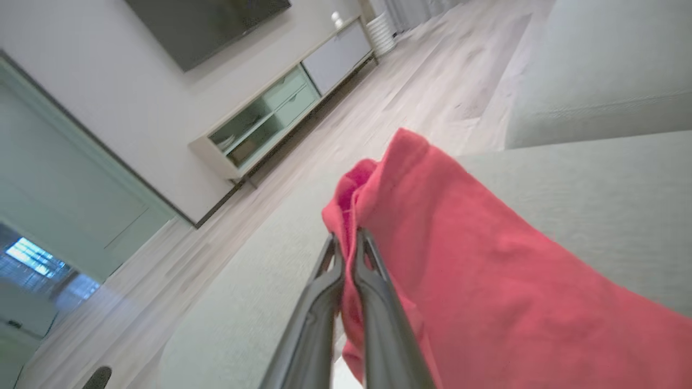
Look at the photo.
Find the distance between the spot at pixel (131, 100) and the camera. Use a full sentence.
Measured from the camera, the spot at pixel (131, 100) is 1.8m away.
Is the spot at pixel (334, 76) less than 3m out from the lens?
yes
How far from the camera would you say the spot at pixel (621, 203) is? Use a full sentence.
The spot at pixel (621, 203) lies at roughly 0.2m from the camera.
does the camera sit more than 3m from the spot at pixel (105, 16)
no
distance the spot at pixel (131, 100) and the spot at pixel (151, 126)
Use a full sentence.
The Euclidean distance from the spot at pixel (131, 100) to the spot at pixel (151, 126) measures 0.2m.
